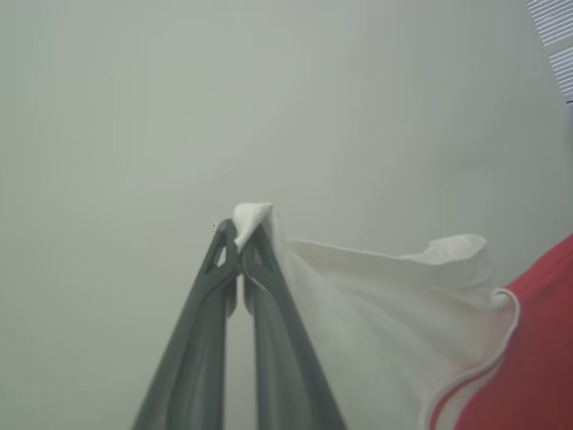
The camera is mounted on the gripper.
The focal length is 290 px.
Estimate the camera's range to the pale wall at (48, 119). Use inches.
15.0 in

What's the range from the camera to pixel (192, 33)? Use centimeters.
43.8 cm

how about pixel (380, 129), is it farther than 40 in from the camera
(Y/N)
N

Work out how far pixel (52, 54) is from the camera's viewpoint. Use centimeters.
38.4 cm

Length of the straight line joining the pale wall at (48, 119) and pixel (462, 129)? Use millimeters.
690 mm

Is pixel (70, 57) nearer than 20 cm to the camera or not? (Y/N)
N

